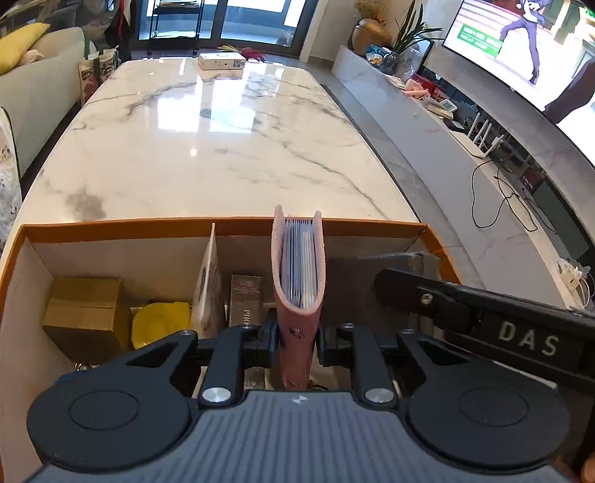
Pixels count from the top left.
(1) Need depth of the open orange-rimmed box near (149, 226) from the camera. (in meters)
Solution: 0.139
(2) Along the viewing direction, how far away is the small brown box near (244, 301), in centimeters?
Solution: 18.8
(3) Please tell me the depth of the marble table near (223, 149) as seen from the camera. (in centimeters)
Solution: 38.0
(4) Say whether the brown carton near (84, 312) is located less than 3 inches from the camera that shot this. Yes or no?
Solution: No
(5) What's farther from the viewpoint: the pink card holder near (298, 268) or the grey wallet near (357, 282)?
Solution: grey wallet
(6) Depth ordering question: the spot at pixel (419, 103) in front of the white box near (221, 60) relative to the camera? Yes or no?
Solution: No
